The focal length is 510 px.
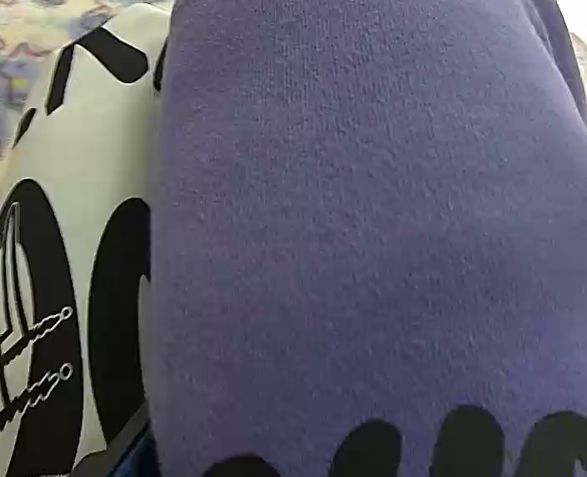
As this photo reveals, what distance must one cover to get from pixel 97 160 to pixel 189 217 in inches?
2.73

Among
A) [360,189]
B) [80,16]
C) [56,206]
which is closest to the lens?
[360,189]

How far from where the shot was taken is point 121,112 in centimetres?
16.6

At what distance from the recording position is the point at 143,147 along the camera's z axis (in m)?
0.16

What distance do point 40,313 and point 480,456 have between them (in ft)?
0.41

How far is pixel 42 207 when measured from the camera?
154 millimetres

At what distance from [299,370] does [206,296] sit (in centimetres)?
2.4

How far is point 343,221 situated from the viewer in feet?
0.30

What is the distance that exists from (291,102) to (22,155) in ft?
0.40

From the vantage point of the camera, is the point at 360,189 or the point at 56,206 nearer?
the point at 360,189

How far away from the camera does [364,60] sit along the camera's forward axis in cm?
10.4

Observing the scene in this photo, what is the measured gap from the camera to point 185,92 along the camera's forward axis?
0.12 m

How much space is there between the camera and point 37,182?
159mm

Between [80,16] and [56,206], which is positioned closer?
[56,206]

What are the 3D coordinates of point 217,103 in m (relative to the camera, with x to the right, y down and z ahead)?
(-0.018, -0.031, 0.115)

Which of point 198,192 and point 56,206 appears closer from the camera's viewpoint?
point 198,192

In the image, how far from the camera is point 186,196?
0.11 metres

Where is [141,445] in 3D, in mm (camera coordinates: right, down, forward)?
(-33, 42, 99)

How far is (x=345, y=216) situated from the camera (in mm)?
91

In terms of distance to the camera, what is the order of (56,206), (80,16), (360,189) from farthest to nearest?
(80,16) → (56,206) → (360,189)

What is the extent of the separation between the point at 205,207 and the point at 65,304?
6.4cm

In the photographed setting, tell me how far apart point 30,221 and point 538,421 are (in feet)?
0.51

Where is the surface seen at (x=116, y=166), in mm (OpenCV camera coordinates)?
(-57, -23, 156)
